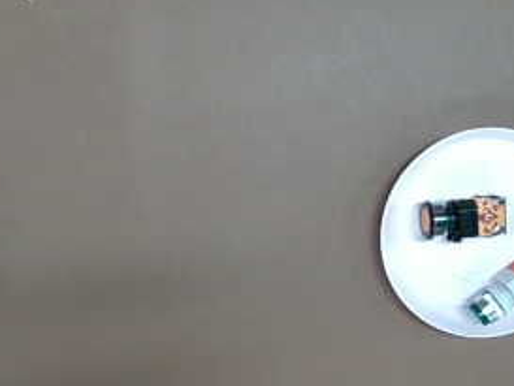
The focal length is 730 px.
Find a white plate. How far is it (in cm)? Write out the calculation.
Pixel: (433, 275)
Opposite edges: (486, 128), (486, 336)
Apparent size = 336 - 128 = 208 px
Actual size ≈ 18.2 cm
Distance = focal length × actual size / apparent size = 730 × 18.2 / 208 = 63.9 cm
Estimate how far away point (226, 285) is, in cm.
66.5
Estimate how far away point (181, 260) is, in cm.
66.2
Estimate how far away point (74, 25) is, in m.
0.629
